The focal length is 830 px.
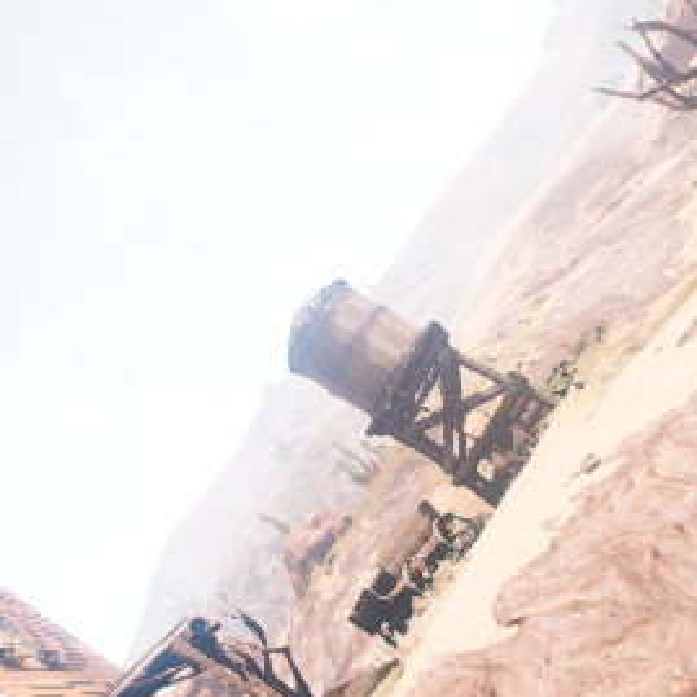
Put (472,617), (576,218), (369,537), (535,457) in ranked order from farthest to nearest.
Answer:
(576,218), (369,537), (535,457), (472,617)

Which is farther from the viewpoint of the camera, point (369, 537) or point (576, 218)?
point (576, 218)

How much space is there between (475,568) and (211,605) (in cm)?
7084

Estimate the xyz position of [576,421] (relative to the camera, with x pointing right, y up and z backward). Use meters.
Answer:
(4.74, -1.62, -17.10)

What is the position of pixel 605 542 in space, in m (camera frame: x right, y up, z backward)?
(1.91, -1.48, -6.00)

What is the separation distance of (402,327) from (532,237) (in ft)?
156

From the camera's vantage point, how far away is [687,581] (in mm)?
5320

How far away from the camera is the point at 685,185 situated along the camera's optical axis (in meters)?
41.0

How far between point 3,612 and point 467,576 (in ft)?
43.3

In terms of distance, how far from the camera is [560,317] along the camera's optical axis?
35.3 meters

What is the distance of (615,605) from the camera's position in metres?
5.55

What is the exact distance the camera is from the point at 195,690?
150ft

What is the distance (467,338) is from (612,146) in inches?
737

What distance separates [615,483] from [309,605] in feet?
101

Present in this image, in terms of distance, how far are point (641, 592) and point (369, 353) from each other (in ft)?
47.1

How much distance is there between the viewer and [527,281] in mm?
45492

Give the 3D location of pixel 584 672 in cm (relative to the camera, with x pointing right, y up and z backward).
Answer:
(162, -224, -539)

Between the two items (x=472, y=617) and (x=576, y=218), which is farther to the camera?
(x=576, y=218)

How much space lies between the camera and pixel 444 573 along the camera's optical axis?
1617 centimetres

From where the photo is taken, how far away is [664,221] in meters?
39.0

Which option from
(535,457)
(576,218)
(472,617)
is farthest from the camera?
(576,218)

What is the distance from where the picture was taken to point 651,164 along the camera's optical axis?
56.5 meters
